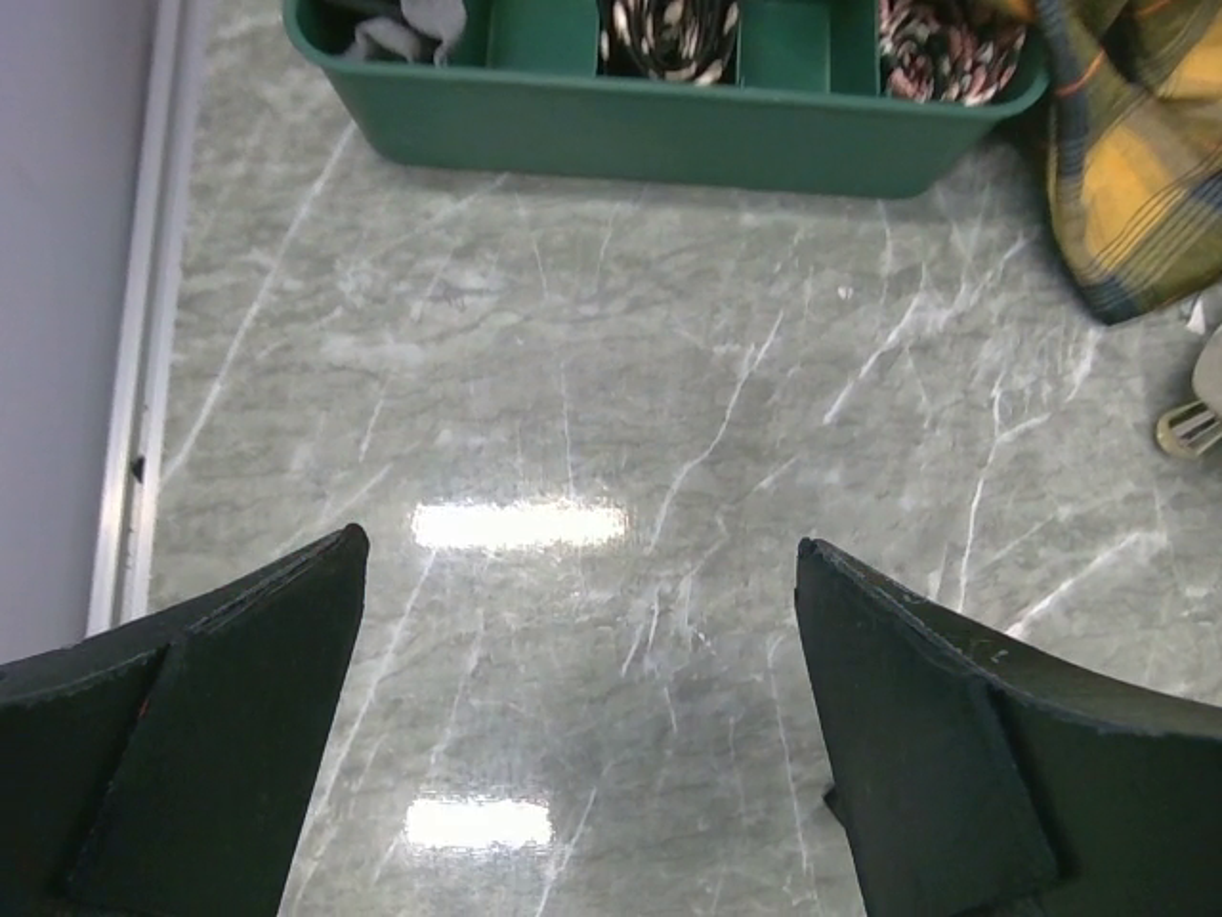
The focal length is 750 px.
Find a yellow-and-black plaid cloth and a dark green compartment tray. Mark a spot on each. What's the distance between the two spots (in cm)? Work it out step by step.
Yellow-and-black plaid cloth: pixel (1135, 153), depth ≈ 33.7 cm
Dark green compartment tray: pixel (520, 104), depth ≈ 30.5 cm
Offset across the image ≈ 27.6 cm
Depth offset = 33.7 − 30.5 = 3.2 cm
Straight-line distance = √(offset across the image² + depth offset²) = √(27.6² + 3.2²) = 27.8 cm
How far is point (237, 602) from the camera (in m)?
0.103
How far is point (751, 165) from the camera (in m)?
0.345
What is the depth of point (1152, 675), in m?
0.337
